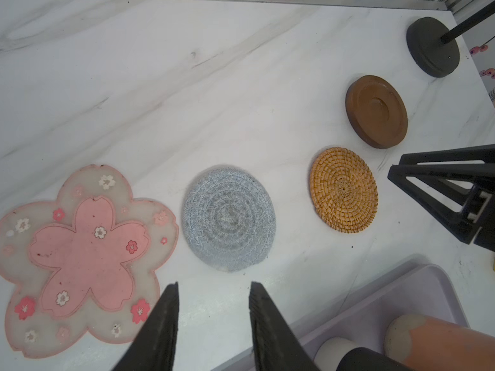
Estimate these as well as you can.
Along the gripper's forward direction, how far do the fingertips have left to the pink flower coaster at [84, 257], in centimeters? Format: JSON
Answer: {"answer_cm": 8.0}
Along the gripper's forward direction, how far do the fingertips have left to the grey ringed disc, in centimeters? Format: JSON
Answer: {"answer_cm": 12.5}
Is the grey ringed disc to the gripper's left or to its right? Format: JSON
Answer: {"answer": "right"}
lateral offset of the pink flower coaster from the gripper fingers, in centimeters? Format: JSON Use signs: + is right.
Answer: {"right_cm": -11.9}
